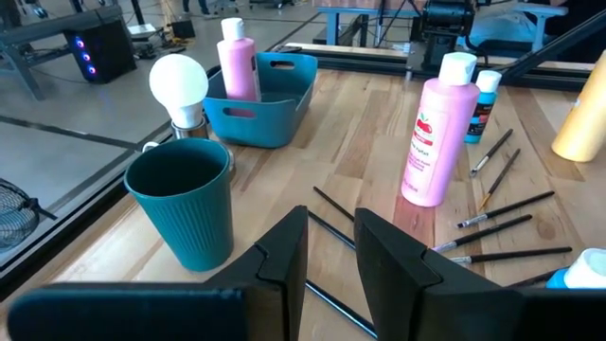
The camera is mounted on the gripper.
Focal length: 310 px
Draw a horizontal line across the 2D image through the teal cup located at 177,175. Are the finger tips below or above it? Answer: The finger tips appear below the teal cup located at 177,175 in the 2D image.
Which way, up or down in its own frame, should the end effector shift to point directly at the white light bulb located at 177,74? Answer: To aim directly at the white light bulb located at 177,74, the end effector must shift, in its own frame, up.
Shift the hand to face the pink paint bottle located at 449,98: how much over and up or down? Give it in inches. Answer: Needs 4.6 inches to the right and 1.0 inches up to point at the pink paint bottle located at 449,98.
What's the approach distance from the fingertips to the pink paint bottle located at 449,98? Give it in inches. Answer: About 7.1 inches, forward only.
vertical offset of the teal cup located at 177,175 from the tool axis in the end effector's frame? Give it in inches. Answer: The gripper's vertical error to the teal cup located at 177,175, expressed in its own frame, is 1.7 inches down.
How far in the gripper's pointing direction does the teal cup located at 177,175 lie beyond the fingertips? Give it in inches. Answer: About 6.7 inches along the axis.
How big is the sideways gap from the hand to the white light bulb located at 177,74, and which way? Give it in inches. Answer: It's 5.5 inches to the left.
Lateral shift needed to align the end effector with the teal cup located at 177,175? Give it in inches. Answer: My estimate is 5.1 inches to the left.
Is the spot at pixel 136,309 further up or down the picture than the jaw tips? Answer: The spot at pixel 136,309 is further down in the picture.
